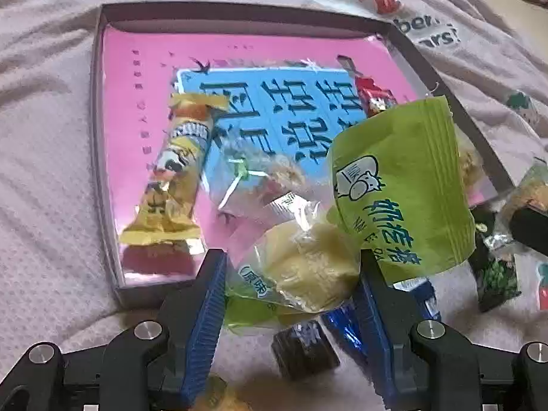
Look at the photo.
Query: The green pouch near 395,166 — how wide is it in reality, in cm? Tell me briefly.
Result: In reality, the green pouch near 395,166 is 3.7 centimeters wide.
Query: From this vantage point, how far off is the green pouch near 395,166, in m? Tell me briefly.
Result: In camera coordinates, the green pouch near 395,166 has a depth of 0.095 meters.
